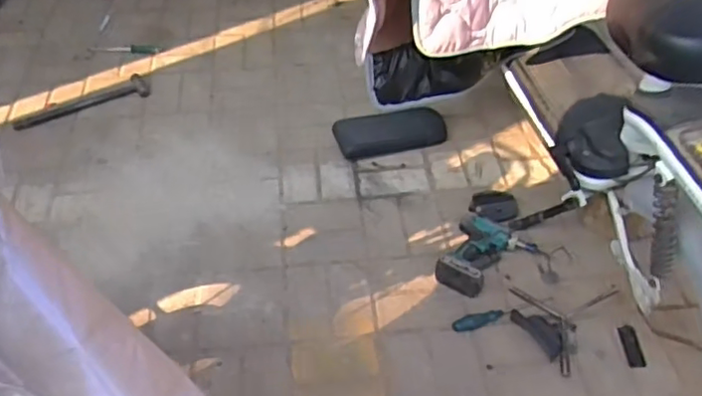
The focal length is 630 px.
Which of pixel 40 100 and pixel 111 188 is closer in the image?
pixel 111 188

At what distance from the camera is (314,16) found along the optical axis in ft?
6.984

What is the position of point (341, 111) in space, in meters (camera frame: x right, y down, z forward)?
(-0.026, -0.241, 1.769)

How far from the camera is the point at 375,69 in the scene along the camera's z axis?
1505 millimetres

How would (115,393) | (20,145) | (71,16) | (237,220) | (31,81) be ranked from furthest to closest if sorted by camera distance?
(71,16) → (31,81) → (20,145) → (237,220) → (115,393)

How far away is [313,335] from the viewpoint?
133.5cm

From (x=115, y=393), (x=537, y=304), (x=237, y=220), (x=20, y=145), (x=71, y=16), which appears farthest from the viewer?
(x=71, y=16)

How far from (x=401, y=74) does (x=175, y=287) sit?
72.3 cm

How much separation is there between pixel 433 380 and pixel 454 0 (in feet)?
2.444

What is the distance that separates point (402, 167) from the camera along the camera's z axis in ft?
5.396

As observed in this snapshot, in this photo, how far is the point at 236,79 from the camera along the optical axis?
6.260 ft

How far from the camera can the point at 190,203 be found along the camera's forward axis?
1587 mm

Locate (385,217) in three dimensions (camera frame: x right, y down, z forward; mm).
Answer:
(84, 47, 1536)

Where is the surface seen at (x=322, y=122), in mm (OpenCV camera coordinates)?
(-79, -210, 1763)

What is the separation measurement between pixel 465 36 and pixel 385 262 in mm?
527

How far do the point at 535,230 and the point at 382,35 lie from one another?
22.28 inches

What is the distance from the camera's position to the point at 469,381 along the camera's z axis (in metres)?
1.236

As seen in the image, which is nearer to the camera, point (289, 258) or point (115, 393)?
point (115, 393)

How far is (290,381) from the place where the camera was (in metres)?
1.261

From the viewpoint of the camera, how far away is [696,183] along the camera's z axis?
38.56 inches

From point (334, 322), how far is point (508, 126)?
2.538 feet

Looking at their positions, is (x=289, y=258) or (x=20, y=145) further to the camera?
(x=20, y=145)

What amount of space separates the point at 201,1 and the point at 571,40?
1315mm
